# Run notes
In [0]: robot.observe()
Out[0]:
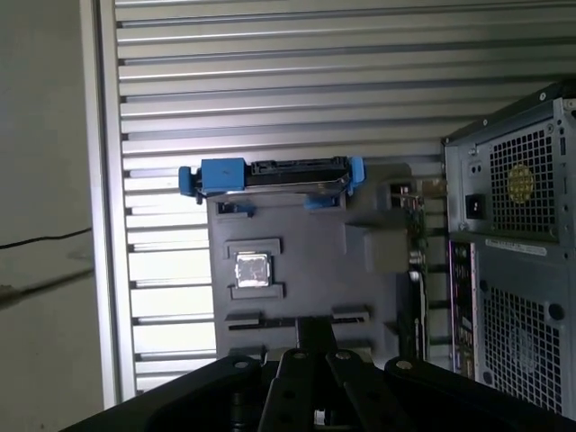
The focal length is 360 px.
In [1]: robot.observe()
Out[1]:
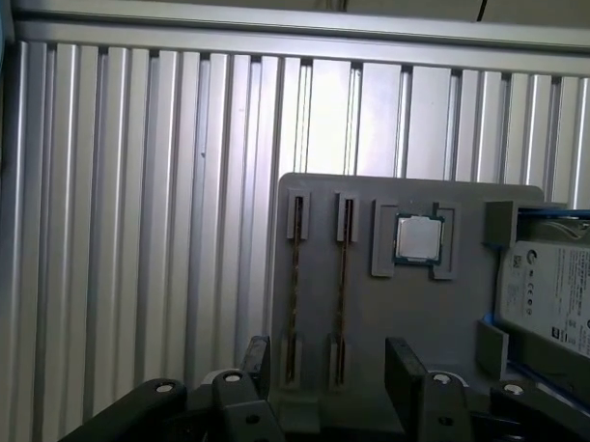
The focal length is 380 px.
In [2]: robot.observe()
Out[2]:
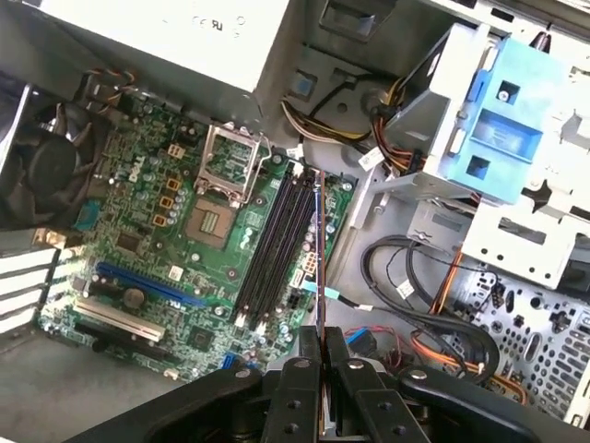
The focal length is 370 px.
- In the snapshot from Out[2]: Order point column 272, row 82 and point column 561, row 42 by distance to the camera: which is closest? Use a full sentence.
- For point column 272, row 82 versus point column 561, row 42, closer to the camera is point column 561, row 42.
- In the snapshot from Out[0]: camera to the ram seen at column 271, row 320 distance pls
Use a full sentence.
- The distance from the camera to the ram seen at column 271, row 320 is 0.369 m.
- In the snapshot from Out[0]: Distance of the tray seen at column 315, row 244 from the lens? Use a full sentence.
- From the lens, the tray seen at column 315, row 244 is about 0.371 m away.
